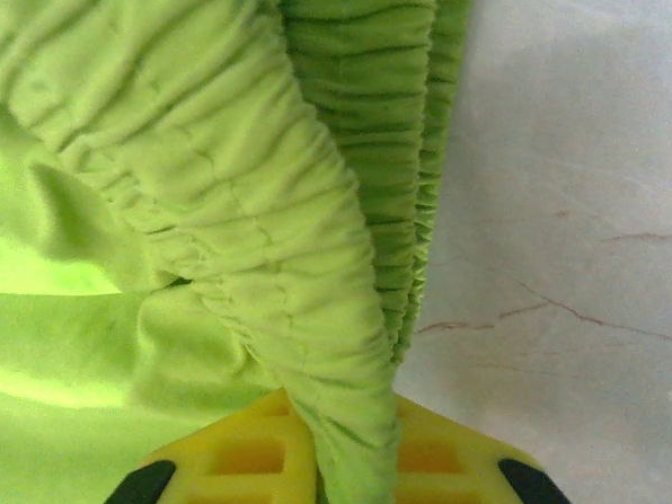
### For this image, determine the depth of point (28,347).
11.2 cm

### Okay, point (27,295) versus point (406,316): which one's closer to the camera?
point (406,316)

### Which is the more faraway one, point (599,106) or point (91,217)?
point (91,217)

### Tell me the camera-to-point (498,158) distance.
8.3 cm

